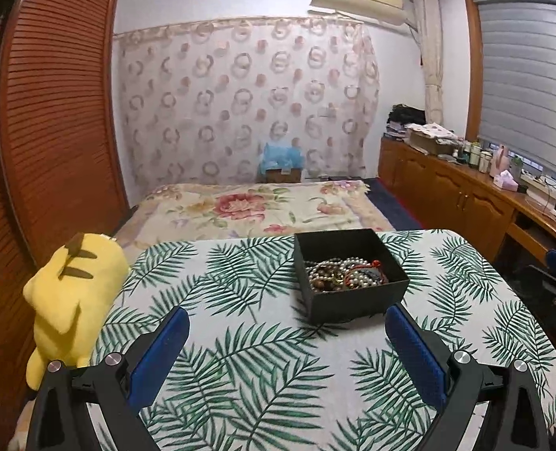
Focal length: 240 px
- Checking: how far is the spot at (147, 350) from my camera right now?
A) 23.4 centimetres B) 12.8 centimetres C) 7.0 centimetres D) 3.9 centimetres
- C
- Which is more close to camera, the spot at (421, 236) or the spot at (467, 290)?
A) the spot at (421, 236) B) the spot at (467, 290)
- B
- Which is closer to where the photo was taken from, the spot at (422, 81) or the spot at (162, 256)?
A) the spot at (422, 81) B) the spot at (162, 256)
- B
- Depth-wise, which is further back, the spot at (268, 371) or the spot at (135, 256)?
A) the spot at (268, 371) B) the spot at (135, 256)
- B
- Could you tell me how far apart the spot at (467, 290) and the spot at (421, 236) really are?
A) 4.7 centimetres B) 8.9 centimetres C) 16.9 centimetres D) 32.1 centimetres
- C
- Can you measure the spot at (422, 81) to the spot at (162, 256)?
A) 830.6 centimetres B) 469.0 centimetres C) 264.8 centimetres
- C
